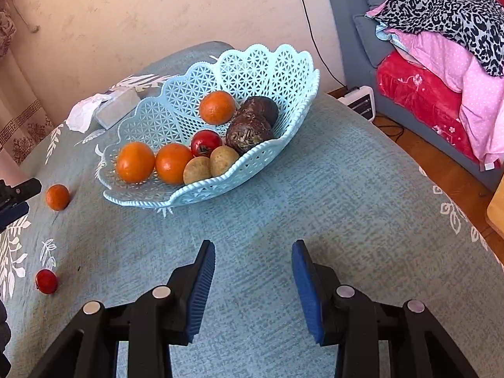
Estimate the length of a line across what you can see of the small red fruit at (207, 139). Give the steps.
Real span ≈ 2.8 cm
Opposite edges: (193, 154), (216, 132)
Apparent span = √((216 − 193)² + (154 − 132)²) = 32 px
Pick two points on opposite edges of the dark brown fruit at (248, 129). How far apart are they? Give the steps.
Real span ≈ 3.7 cm
Opposite edges: (226, 142), (266, 120)
Apparent span = √((266 − 226)² + (142 − 120)²) = 46 px
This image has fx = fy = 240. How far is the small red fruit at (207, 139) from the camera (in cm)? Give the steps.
Depth = focal length × real span / apparent span = 240 × 2.8 / 32 = 21.0 cm
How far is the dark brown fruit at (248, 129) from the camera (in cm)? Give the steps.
Depth = focal length × real span / apparent span = 240 × 3.7 / 46 = 19.3 cm
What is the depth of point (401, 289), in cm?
9.4
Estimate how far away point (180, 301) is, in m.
0.075
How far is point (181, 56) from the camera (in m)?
0.512
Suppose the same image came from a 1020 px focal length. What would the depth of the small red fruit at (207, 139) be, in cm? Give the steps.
Depth = focal length × real span / apparent span = 1020 × 2.8 / 32 = 89.2 cm
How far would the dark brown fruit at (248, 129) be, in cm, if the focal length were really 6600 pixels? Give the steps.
Depth = focal length × real span / apparent span = 6600 × 3.7 / 46 = 530.9 cm
